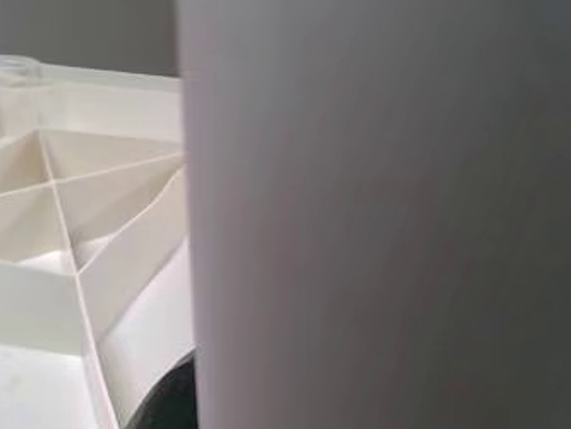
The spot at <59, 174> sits 382 millimetres from the camera.
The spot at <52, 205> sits 332 millimetres from the camera.
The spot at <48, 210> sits 325 millimetres from the camera.
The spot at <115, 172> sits 363 millimetres from the camera.
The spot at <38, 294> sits 250 millimetres from the camera.
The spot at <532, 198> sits 46 millimetres from the camera.
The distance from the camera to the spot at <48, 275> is 258 millimetres.
